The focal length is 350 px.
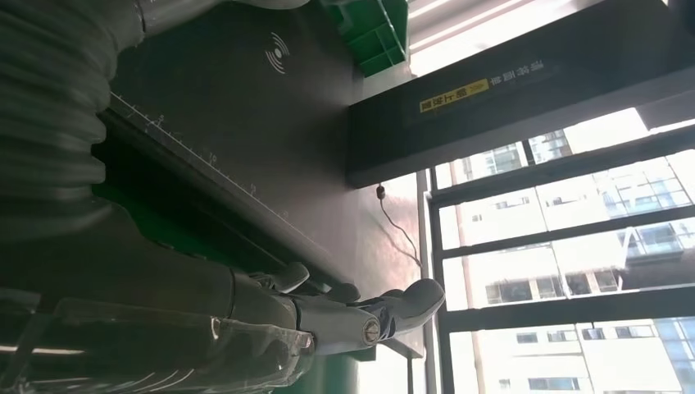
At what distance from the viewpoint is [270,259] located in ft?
1.237

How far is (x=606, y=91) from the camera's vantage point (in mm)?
362

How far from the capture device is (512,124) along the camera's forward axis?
404mm

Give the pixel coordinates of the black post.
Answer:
(524,90)
